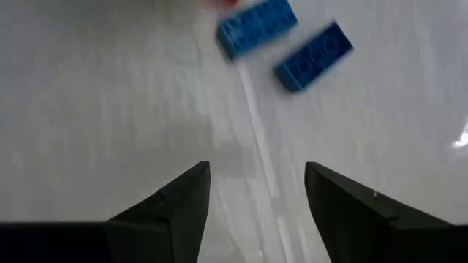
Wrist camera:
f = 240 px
### How far do the arm's fingertips sit from the blue blocks at pixel <264, 25> in millimeters? Return JSON.
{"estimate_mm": 144}

